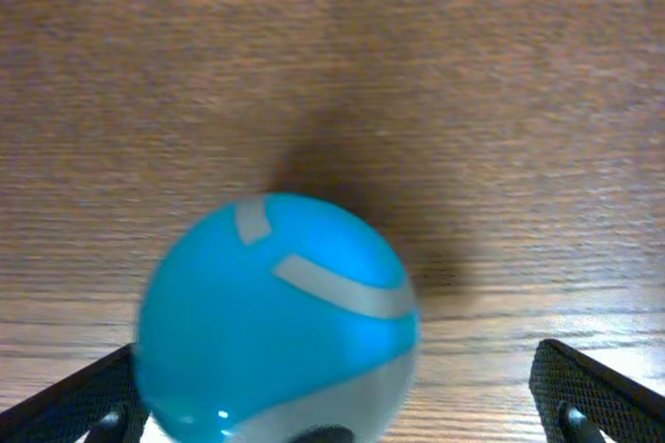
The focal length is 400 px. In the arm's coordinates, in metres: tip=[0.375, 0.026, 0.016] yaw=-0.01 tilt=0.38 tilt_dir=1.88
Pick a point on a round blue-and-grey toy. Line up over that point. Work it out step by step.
Round blue-and-grey toy: at (277, 327)
Going straight down, the gripper lands at: (341, 363)
Error right in the picture: about -0.010 m
Error up in the picture: about 0.015 m
Picture right, in the arm's axes = (cos(yaw), sin(yaw)) = (cos(-0.01), sin(-0.01)) = (1.000, -0.010)
Picture up, in the arm's axes = (-sin(yaw), cos(yaw)) = (0.010, 1.000)
Move = error right * picture right + error up * picture up = -0.010 * (1.000, -0.010) + 0.015 * (0.010, 1.000) = (-0.010, 0.015) m
New position = tip + move = (0.375, 0.026) + (-0.010, 0.015) = (0.365, 0.041) m
Length of the move = sqrt((-0.010)^2 + 0.015^2) = 0.018 m
Lined up before moving (within 0.02 m)? 0.018 < 0.02, so yes
